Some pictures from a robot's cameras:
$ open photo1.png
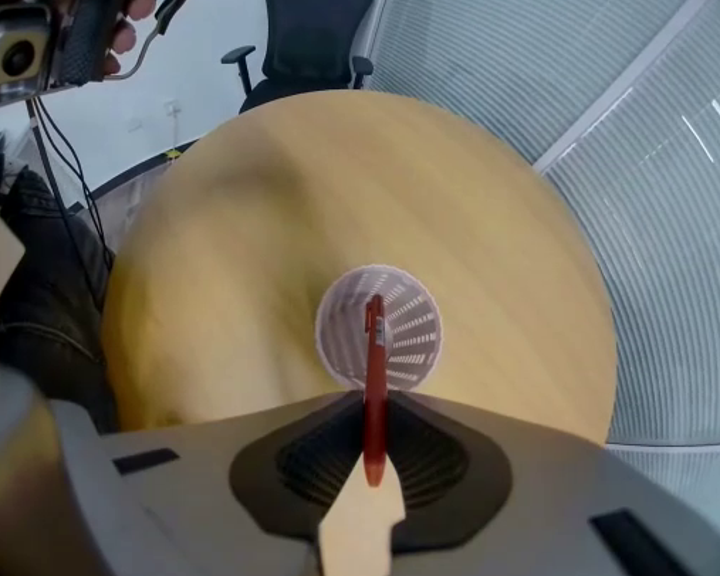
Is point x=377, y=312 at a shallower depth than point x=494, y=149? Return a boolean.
true
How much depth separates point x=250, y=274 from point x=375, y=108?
around 0.160 m
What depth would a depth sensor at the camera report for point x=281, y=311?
around 0.218 m
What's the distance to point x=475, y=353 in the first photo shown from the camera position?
around 0.241 m
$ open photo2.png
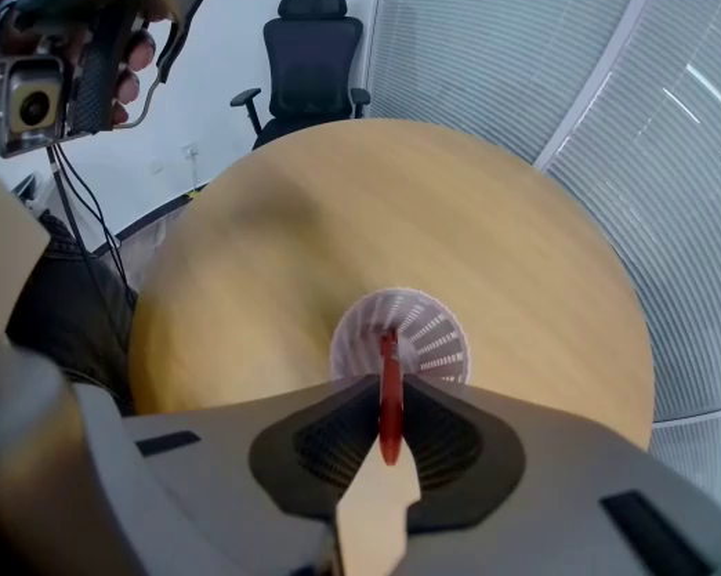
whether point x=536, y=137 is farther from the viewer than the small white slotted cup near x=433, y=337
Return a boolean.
true
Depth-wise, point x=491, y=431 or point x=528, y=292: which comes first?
point x=491, y=431
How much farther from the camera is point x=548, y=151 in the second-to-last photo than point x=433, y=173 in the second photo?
0.069 m
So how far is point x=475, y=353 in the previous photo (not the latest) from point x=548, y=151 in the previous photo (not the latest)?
around 0.647 m
